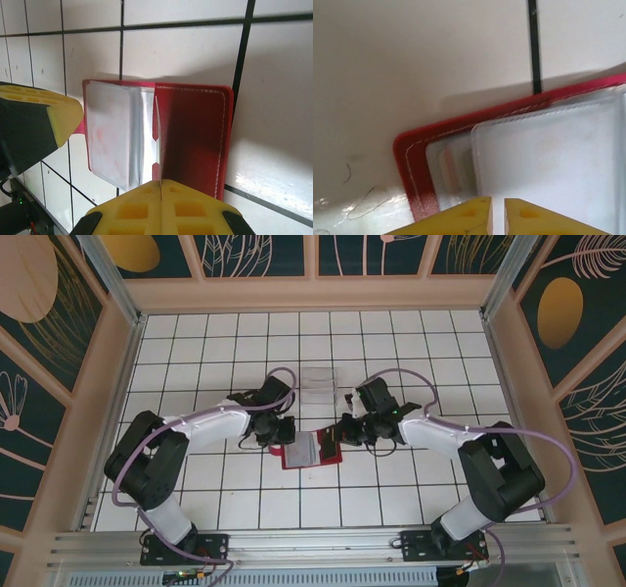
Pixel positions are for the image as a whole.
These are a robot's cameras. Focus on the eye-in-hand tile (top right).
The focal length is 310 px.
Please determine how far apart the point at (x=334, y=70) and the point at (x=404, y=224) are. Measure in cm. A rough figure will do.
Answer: ~6 centimetres
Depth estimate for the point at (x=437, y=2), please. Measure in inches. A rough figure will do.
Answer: ~4 inches
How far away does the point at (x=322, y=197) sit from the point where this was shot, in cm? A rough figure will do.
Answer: ~10 centimetres
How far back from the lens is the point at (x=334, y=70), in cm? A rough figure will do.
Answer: ~9 centimetres
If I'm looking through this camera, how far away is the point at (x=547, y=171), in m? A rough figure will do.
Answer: ~0.11 metres
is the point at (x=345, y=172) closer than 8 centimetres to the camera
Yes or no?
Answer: No
